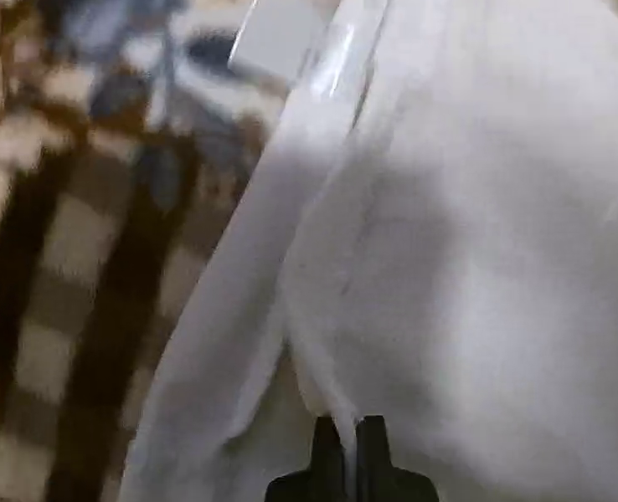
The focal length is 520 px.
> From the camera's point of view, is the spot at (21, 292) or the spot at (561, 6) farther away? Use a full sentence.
Given the spot at (561, 6) and the spot at (21, 292), the farther one from the lens is the spot at (561, 6).
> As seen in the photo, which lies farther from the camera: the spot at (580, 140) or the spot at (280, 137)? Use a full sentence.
Between the spot at (580, 140) and the spot at (280, 137), the greater distance from the camera belongs to the spot at (580, 140).
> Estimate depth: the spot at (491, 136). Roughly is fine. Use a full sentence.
The spot at (491, 136) has a depth from the camera of 15 cm.
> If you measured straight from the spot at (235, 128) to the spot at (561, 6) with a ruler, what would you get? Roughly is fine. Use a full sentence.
The distance of the spot at (235, 128) from the spot at (561, 6) is about 14 cm.
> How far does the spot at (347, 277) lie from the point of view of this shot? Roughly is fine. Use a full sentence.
The distance between the lens and the spot at (347, 277) is 14 cm.
